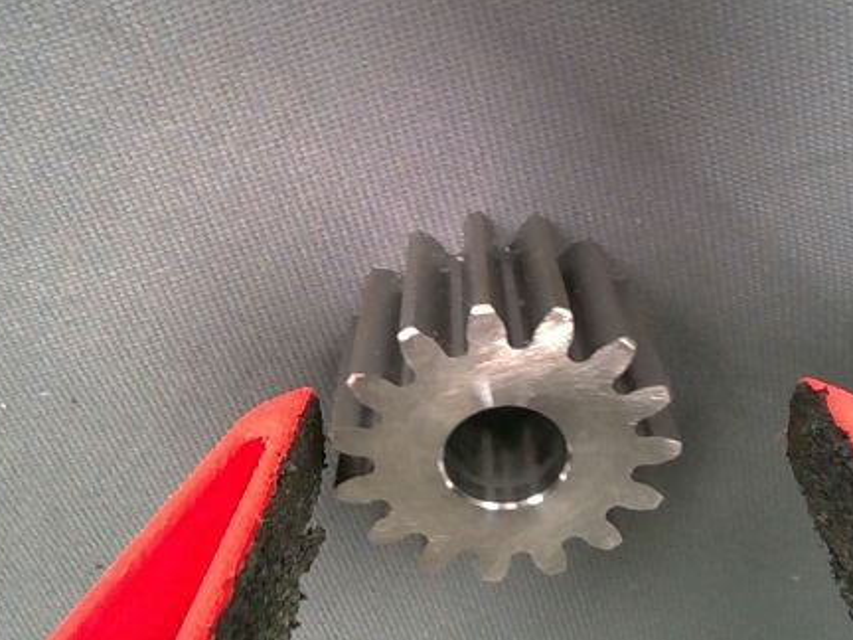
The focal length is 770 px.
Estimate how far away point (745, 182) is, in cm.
10.3
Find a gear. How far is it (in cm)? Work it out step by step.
Location: (504, 396)
Endpoints: (334, 409), (666, 382)
Span in the image = √((666 − 334)² + (409 − 382)²) = 333 px
Real span ≈ 3.8 cm
Depth = focal length × real span / span in the image = 770 × 3.8 / 333 = 8.8 cm
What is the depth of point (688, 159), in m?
0.101
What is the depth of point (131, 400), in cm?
11.3
